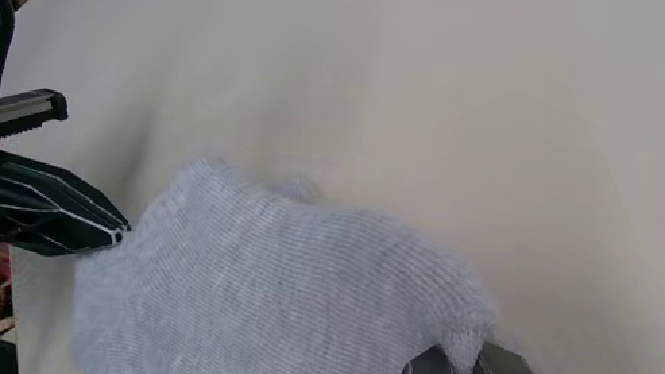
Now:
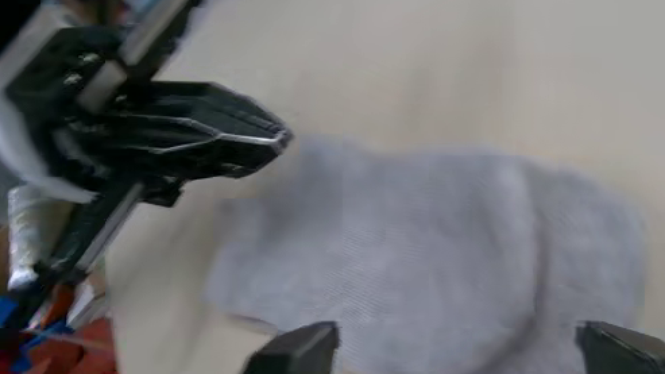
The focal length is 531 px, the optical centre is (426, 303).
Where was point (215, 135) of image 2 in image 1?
moved
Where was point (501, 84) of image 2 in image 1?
[481, 132]
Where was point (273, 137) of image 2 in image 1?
moved
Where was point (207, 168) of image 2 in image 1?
moved
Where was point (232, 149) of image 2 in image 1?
moved
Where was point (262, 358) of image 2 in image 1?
on the gripper
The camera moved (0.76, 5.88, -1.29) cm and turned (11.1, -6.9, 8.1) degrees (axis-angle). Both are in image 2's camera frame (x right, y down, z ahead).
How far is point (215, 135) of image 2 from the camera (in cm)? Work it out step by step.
Same point in image 1: it moved, so can't triangulate
Depth ≈ 18.0 cm
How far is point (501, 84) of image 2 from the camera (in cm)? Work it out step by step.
Same point in image 1: (481, 132)
Lens distortion: small
Corrected for the turn = (481, 132) rotated by (-11.1, 6.9, -8.1) degrees = (526, 228)
Disparity in y = 228 - 84 = 144 px
Pixels from centre = 228 - 303 = -75 px
Depth = (focal length × move down - pixels from centre × move ahead) / disparity = (531 × 5.88 - (-75) × (-1.29)) / 144 = (3122.28 - 96.75) / 144 = 3025.53 / 144 = 21.0 cm
